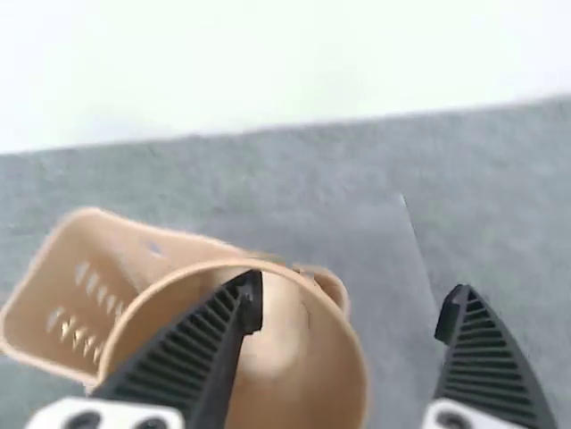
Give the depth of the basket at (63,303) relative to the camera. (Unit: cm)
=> Seen from the camera, the basket at (63,303) lies at a depth of 21.6 cm.
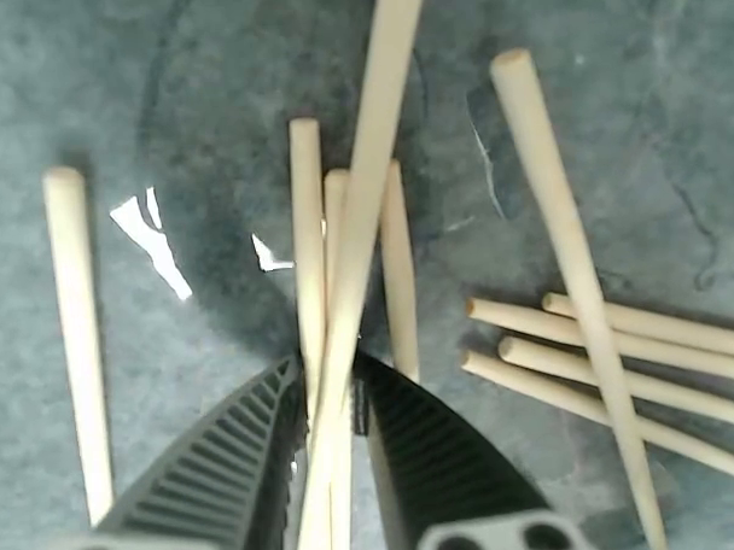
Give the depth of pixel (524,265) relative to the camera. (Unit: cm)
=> Seen from the camera, pixel (524,265) lies at a depth of 11.0 cm.
